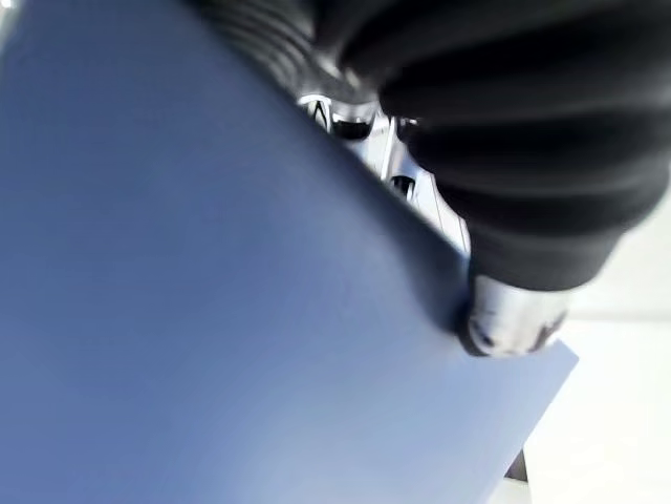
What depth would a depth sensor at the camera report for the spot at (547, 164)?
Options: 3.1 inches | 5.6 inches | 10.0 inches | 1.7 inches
1.7 inches
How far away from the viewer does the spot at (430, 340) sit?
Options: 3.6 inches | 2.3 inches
3.6 inches
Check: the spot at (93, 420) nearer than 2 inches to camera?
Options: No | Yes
No
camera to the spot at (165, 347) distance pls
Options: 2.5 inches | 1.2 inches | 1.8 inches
2.5 inches
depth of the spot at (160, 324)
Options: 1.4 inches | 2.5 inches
2.5 inches
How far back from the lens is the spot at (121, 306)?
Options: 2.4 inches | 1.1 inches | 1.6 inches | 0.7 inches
2.4 inches
